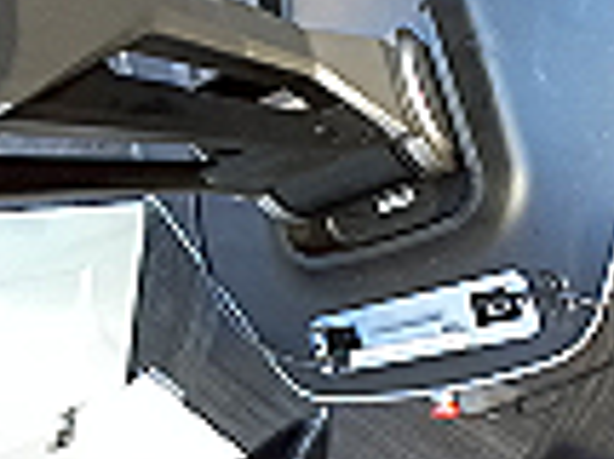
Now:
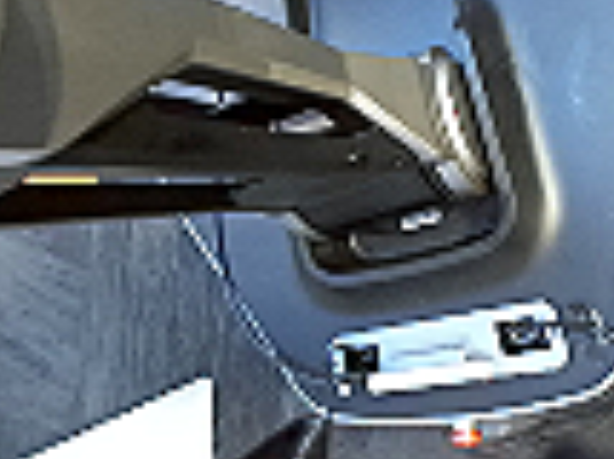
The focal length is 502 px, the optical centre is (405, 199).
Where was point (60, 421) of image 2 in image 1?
out of view
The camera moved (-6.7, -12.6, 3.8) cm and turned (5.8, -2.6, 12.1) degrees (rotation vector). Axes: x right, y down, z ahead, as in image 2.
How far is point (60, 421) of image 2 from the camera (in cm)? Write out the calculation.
Match in image 1: out of view, so can't triangulate
Estimated depth ≈ 121.0 cm
